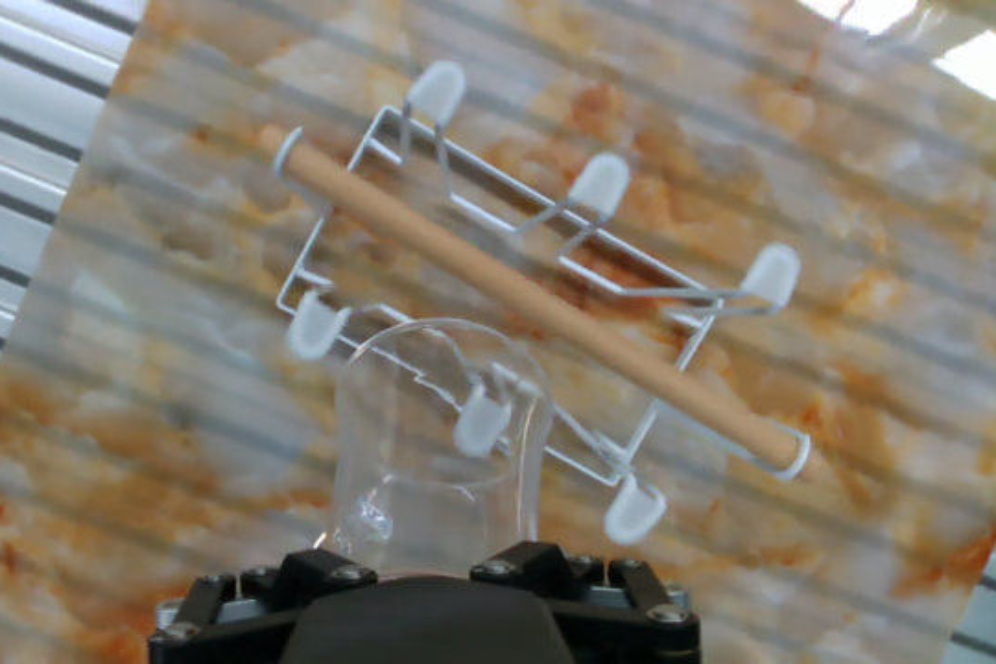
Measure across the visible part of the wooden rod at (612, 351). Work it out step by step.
Real size ≈ 22.6 cm
Endpoints: (286, 155), (794, 460)
Apparent size = √((794 - 286)² + (460 - 155)²) = 593 px
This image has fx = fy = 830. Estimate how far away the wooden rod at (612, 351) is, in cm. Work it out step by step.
Depth = focal length × real size / apparent size = 830 × 22.6 / 593 = 31.6 cm
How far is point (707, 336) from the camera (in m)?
0.513
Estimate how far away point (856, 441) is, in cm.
52.0
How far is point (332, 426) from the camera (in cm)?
51.2
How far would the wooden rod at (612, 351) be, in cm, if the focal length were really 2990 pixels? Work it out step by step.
Depth = focal length × real size / apparent size = 2990 × 22.6 / 593 = 114.0 cm
